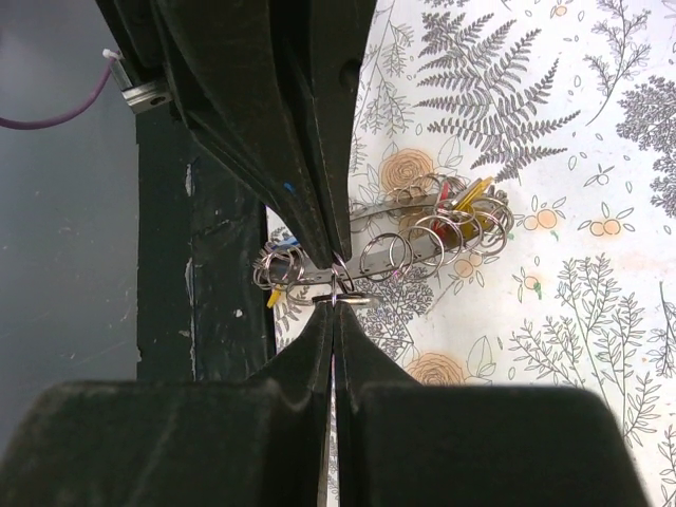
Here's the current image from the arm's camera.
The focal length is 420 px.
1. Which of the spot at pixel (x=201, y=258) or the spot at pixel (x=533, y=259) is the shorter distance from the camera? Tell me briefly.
The spot at pixel (x=533, y=259), I think.
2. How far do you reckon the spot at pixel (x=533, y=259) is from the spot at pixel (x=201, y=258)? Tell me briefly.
My estimate is 25.0 cm.
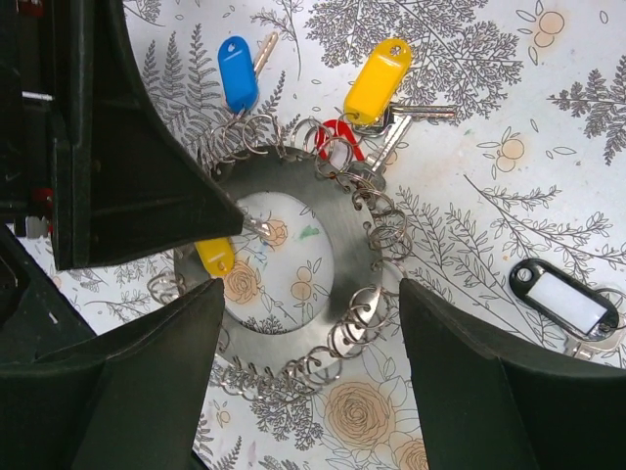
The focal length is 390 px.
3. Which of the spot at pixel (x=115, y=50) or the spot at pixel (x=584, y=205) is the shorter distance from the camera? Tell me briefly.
The spot at pixel (x=115, y=50), I think.
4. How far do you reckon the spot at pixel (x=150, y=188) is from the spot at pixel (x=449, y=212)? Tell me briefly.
My estimate is 14.3 cm.
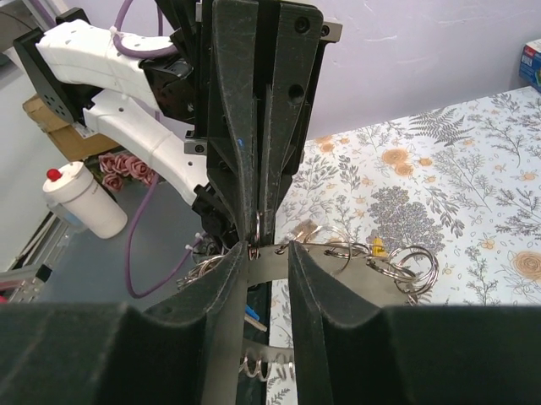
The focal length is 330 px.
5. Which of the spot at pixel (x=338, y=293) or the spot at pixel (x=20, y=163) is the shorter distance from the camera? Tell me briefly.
The spot at pixel (x=338, y=293), I think.
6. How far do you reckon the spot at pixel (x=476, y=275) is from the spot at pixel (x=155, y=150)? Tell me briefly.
My estimate is 45.3 cm.
